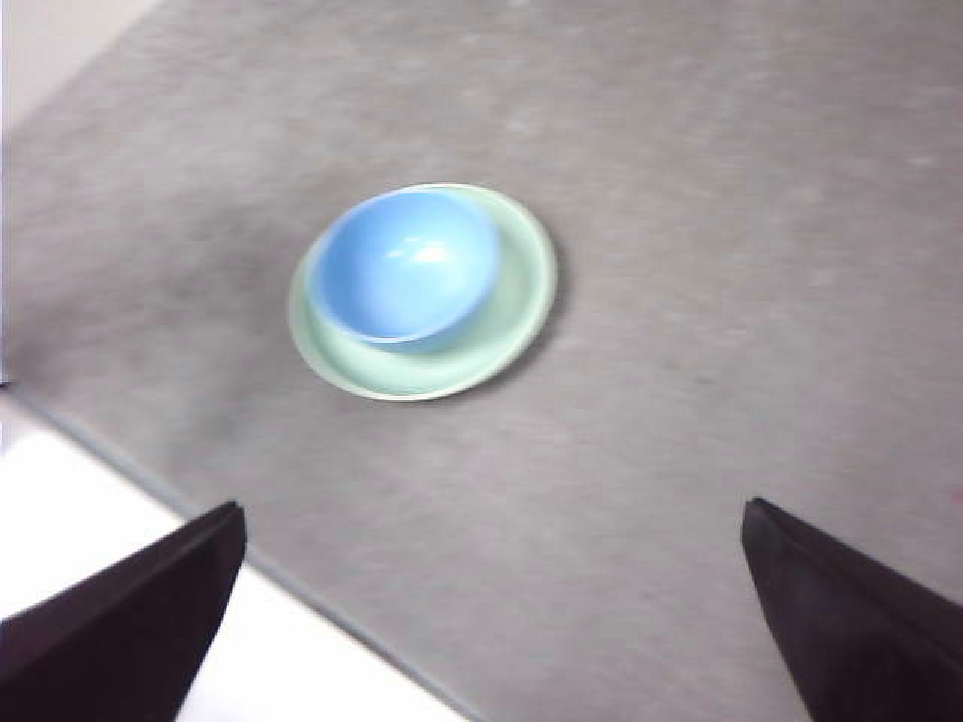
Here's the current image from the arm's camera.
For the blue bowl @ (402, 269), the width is thirteen centimetres.
